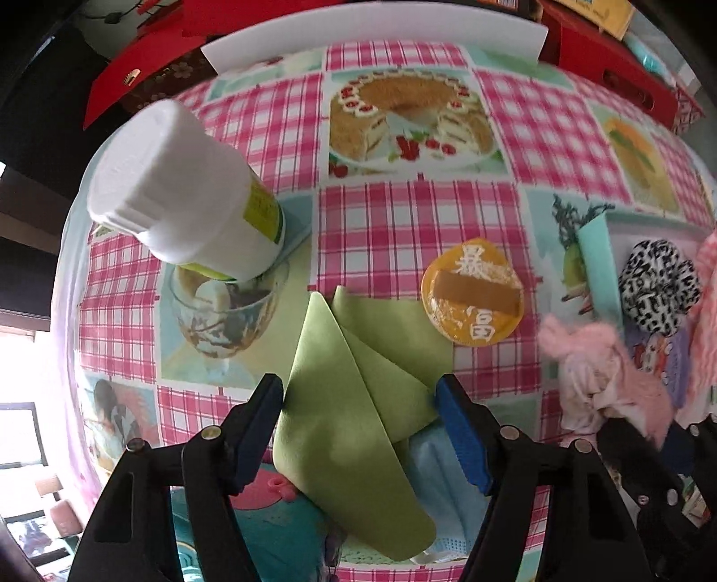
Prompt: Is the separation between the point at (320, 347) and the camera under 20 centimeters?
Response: Yes

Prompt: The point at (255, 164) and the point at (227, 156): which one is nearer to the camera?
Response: The point at (227, 156)

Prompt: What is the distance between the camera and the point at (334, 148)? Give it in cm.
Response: Approx. 15.6 centimeters

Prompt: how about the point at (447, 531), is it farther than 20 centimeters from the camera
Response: No

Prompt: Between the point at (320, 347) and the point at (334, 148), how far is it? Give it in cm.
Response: Approx. 12.5 centimeters

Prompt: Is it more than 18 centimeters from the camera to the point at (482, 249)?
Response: No

